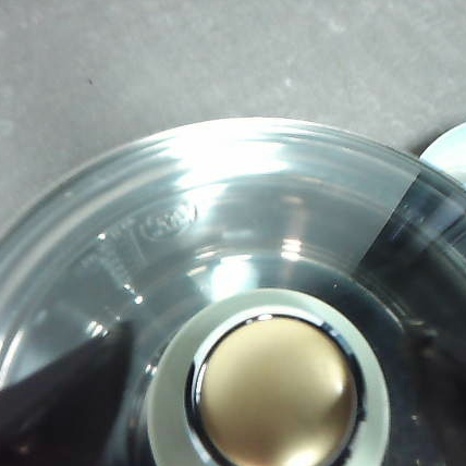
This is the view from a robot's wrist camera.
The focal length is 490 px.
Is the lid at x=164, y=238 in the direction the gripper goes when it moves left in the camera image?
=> Yes
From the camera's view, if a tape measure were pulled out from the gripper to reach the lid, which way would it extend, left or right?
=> Left
